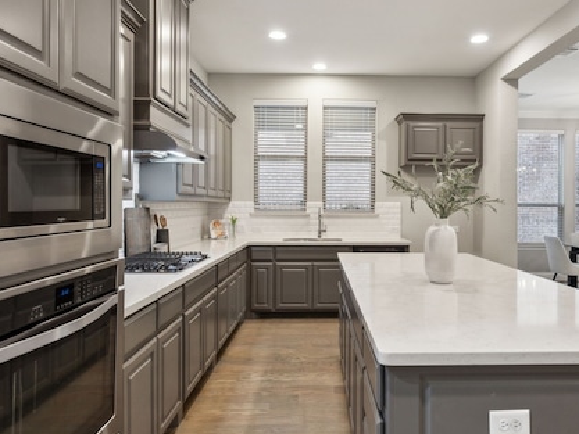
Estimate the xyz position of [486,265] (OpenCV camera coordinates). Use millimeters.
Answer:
(1296, 318, 2874)

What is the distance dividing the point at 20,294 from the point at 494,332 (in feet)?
4.25

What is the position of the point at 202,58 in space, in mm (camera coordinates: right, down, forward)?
(-965, -1776, 5116)

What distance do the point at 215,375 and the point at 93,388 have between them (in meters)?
2.06

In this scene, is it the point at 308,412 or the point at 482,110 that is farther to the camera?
the point at 482,110

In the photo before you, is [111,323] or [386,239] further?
[386,239]

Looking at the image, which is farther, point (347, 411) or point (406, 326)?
point (347, 411)

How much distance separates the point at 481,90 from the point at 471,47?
3.15ft

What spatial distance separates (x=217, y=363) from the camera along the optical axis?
372 cm

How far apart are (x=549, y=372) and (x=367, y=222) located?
450cm

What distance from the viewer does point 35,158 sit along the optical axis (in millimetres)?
1175

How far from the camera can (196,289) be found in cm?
292

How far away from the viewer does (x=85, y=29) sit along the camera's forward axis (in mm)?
1406

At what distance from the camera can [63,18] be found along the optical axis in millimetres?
1286

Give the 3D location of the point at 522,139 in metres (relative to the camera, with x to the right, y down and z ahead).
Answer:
(4.08, -1.36, 7.52)

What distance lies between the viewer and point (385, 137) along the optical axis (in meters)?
5.61

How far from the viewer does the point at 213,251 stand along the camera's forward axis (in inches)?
157

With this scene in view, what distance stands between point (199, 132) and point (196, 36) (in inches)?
48.8

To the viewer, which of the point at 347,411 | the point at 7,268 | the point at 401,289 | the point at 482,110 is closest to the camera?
the point at 7,268

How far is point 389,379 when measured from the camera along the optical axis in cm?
124

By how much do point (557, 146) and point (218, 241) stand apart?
6.15 meters

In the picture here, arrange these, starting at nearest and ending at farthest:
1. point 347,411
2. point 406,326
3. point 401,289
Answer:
1. point 406,326
2. point 401,289
3. point 347,411

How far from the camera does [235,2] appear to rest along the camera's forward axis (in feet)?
12.0
